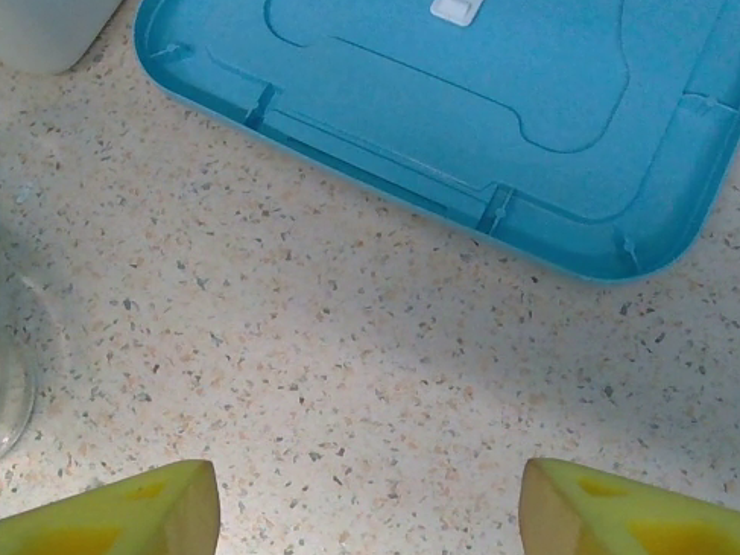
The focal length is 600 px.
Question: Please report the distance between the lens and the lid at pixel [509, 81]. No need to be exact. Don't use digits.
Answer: Two hundred forty-five millimetres.

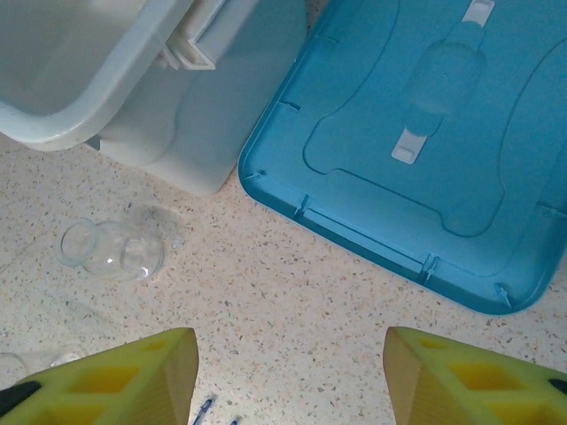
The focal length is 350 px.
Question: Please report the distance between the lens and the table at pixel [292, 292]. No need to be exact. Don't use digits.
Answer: Two hundred seventy-five millimetres.

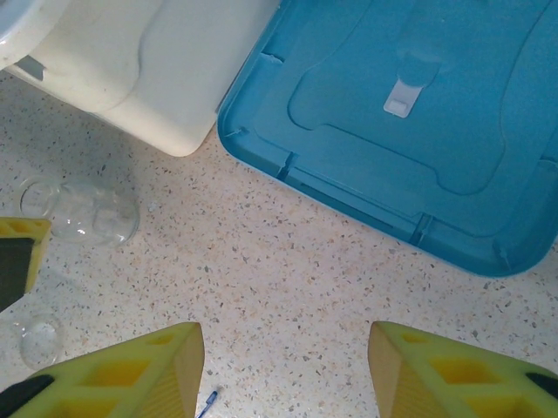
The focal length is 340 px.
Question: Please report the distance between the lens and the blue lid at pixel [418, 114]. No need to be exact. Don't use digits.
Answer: Two hundred forty-seven millimetres.

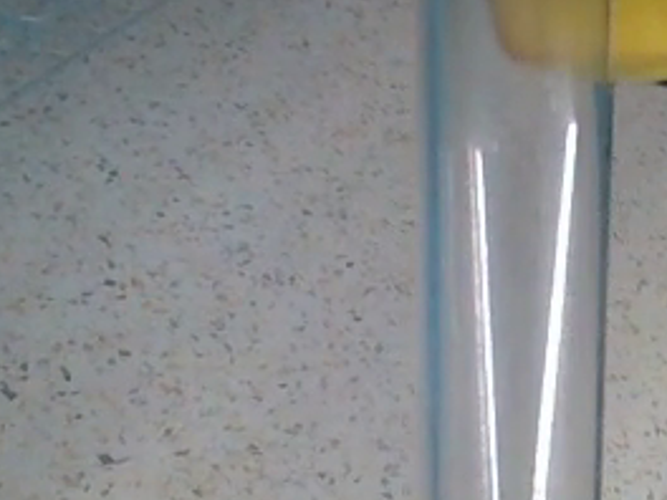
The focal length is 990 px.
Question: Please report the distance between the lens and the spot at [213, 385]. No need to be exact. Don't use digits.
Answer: Three hundred one millimetres.

